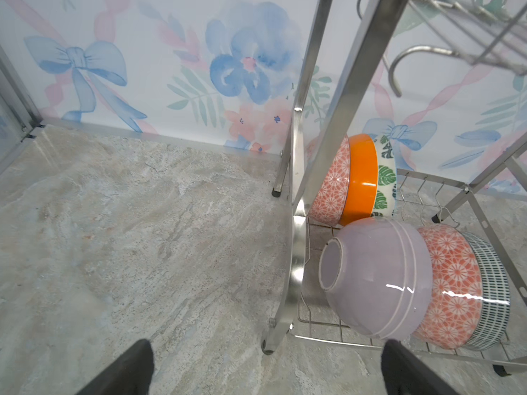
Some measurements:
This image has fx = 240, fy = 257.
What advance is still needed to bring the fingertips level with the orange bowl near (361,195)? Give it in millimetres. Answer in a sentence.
The fingertips would draw even with the orange bowl near (361,195) after a forward move of 183 millimetres.
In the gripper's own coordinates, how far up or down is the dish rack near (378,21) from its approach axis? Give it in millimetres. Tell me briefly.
Go 109 millimetres up.
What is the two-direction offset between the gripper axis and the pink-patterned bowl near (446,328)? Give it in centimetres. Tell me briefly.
Go 15.3 centimetres to the right and 8.5 centimetres down.
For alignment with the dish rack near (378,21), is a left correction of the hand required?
no
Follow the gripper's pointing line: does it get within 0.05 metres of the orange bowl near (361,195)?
no
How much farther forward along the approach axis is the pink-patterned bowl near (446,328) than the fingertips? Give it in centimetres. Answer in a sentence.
Along where the gripper points, the separation between its tips and the pink-patterned bowl near (446,328) is 7.9 centimetres.
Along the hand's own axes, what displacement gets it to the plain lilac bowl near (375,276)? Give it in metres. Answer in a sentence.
Move the gripper 0.089 metres to the right, 0.043 metres down and 0.091 metres forward.
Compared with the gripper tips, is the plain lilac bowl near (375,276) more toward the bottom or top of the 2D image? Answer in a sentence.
The plain lilac bowl near (375,276) is nearer the top of the 2D image than the gripper tips.
